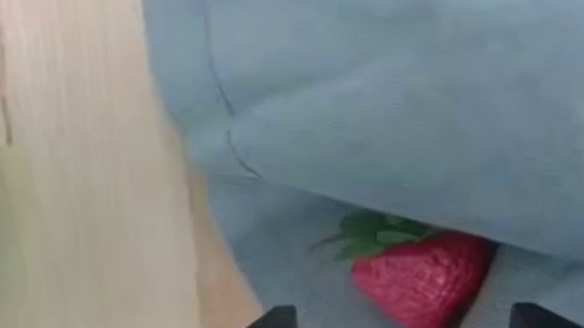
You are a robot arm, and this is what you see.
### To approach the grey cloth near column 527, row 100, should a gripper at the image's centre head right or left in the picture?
right

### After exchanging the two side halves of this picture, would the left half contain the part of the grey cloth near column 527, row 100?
yes

